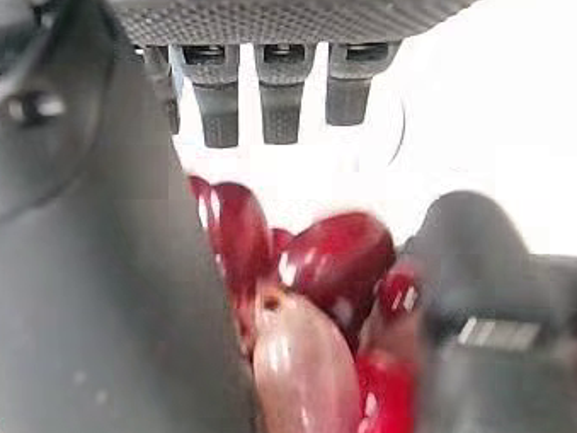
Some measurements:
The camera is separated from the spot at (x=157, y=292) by 0.068 m.
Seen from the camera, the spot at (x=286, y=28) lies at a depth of 0.082 m.
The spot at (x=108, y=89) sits 0.056 m from the camera.
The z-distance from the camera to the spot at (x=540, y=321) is 0.111 m.
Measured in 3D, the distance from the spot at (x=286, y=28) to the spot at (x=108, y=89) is 0.037 m.
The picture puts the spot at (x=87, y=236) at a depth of 0.058 m.
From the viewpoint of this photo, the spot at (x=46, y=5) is 0.052 m away.
